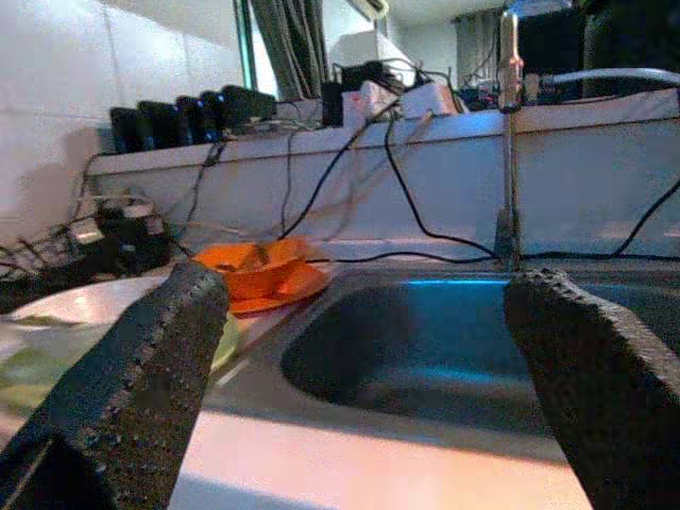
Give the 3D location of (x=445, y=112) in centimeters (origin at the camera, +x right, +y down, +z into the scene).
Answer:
(15.8, -21.0, 63.2)

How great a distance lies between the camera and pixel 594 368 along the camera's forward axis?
0.07m

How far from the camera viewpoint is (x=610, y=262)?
61.3 centimetres

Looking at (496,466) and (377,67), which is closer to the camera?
(496,466)

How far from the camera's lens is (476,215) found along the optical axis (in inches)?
26.77

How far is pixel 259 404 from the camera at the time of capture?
35.1cm

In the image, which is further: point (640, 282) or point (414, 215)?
point (414, 215)

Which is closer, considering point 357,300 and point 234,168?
point 357,300

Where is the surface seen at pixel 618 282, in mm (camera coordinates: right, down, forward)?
(364, 37, 552)

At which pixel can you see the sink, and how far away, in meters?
(424, 350), 0.656 meters

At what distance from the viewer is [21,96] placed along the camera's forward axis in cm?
84.8

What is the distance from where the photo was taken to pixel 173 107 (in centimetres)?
95.3

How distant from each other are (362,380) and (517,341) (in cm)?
56.0

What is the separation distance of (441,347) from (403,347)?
0.06 m

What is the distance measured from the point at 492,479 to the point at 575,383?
0.664 feet

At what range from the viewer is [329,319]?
1.894 feet

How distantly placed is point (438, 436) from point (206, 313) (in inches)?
9.71

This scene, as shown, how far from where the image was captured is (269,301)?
601mm
